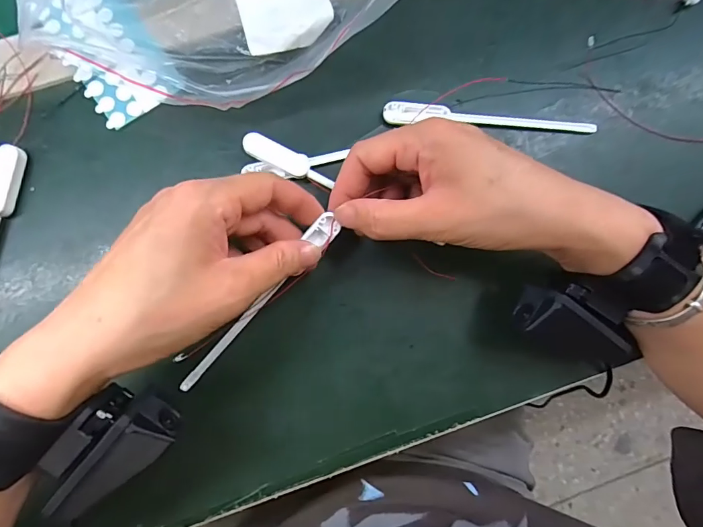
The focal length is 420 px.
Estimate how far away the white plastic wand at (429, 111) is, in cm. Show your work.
Endpoints: (382, 114), (596, 124)
Real size ≈ 14.6 cm
Size in pixels = √((596 − 382)² + (124 − 114)²) = 214 px
Distance = focal length × real size / size in pixels = 420 × 14.6 / 214 = 28.7 cm
